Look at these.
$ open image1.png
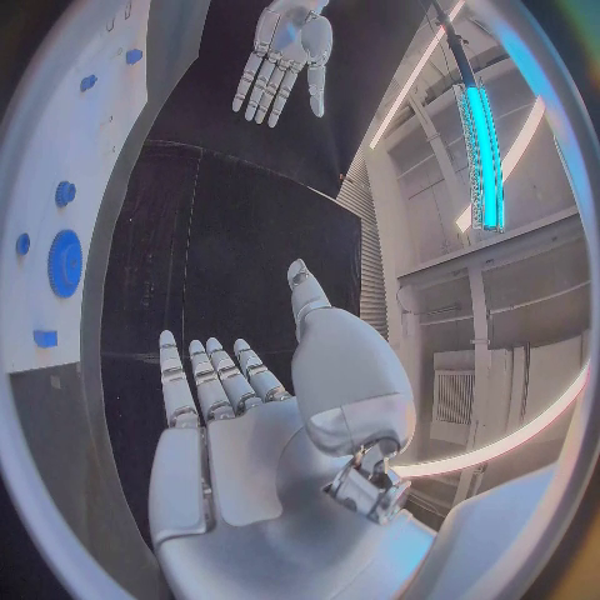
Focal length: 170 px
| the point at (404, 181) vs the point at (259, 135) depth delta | 1371 mm |
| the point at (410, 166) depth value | 1948 mm |
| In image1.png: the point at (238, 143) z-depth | 754 mm |
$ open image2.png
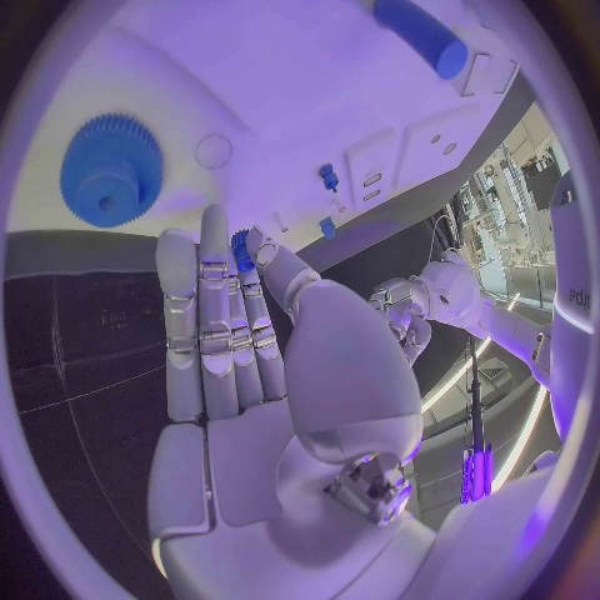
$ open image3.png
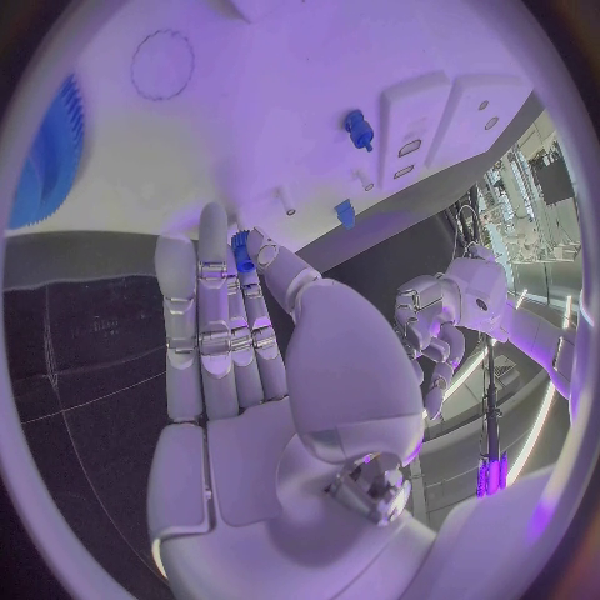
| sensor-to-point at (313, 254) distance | 349 mm |
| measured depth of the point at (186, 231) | 113 mm |
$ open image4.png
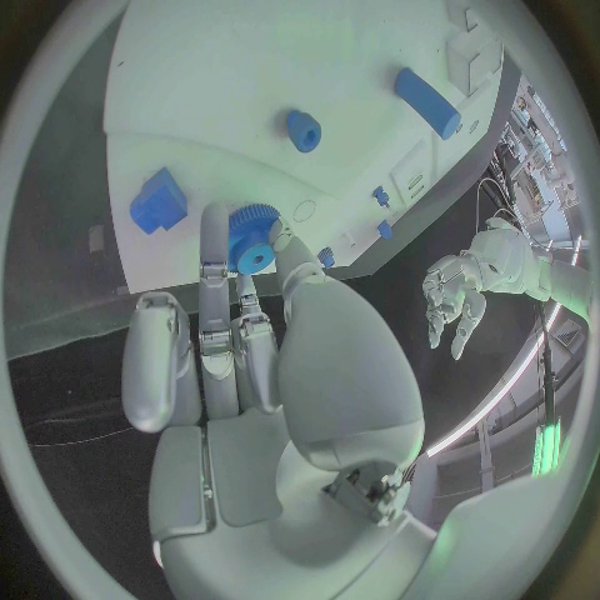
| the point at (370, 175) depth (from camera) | 141 mm |
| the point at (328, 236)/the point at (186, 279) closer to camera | the point at (186, 279) |
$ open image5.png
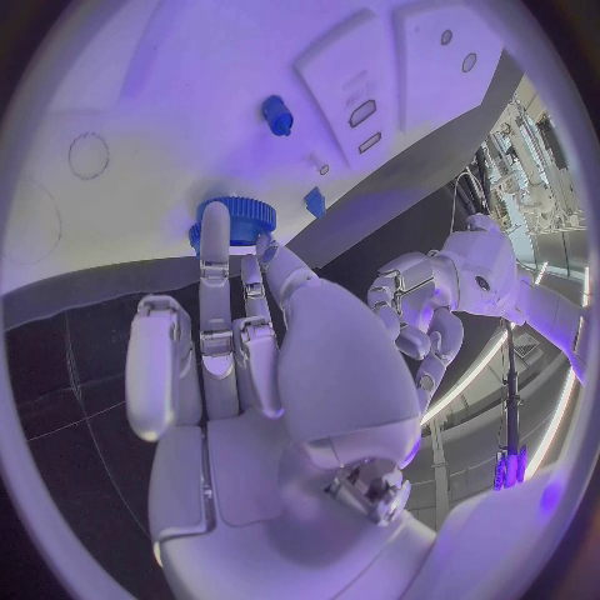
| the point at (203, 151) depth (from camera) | 76 mm |
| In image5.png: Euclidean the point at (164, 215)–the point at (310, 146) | 119 mm |
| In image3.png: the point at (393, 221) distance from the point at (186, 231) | 423 mm |
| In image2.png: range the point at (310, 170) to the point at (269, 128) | 63 mm |
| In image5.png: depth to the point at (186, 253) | 151 mm |
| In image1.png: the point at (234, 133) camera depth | 715 mm |
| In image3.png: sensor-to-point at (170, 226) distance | 98 mm |
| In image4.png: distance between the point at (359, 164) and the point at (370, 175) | 45 mm |
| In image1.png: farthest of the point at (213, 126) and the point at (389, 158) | the point at (389, 158) |
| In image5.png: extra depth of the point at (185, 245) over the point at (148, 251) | 27 mm |
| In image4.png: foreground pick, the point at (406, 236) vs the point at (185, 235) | the point at (185, 235) |
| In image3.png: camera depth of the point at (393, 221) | 356 mm |
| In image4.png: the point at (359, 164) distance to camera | 108 mm |
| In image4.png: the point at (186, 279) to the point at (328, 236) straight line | 168 mm |
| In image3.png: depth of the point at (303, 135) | 81 mm |
